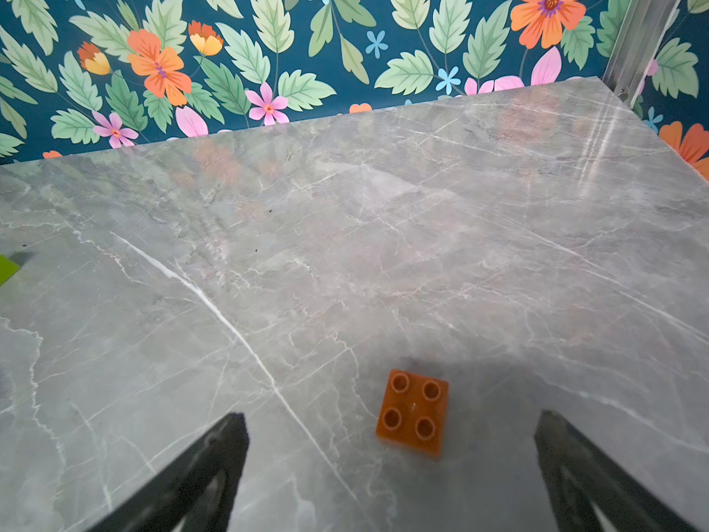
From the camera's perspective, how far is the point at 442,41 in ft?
1.094

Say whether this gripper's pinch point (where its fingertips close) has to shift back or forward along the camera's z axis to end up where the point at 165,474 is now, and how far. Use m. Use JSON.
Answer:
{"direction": "back", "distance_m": 0.024}

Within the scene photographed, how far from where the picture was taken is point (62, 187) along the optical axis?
42.6cm

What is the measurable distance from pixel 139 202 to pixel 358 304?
30.1cm

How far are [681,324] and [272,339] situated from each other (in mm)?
252

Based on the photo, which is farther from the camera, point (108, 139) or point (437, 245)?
point (108, 139)

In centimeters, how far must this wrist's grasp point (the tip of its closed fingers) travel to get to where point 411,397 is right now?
6.2

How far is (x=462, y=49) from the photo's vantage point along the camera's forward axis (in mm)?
336

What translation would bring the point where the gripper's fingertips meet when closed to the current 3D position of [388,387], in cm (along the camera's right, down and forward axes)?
(0.9, 1.2, 6.3)

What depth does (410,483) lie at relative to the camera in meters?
0.146

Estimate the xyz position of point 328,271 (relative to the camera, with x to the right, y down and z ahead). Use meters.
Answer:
(-0.019, 0.003, 0.238)

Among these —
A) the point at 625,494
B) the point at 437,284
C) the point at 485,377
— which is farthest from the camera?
the point at 437,284

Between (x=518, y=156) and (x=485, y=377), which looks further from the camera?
(x=518, y=156)

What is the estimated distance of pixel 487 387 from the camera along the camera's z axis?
162mm

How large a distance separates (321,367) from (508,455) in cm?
11.2

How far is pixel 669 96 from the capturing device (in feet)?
0.944

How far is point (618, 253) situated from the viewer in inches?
7.47

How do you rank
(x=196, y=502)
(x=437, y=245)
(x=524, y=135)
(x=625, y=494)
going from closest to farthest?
1. (x=625, y=494)
2. (x=196, y=502)
3. (x=437, y=245)
4. (x=524, y=135)

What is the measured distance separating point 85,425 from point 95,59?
422mm

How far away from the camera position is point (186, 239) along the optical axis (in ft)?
0.988

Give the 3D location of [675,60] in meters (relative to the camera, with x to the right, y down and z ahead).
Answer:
(0.343, -0.205, 0.278)

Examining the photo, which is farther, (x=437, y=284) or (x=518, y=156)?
(x=518, y=156)

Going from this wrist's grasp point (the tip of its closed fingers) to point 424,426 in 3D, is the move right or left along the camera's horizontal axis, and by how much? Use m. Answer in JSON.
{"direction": "right", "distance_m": 0.025}

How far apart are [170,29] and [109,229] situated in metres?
0.229

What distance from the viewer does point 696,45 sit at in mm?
258

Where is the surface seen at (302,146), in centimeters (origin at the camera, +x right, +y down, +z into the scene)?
(-6.0, -13.7, 36.8)

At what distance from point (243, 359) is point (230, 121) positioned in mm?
350
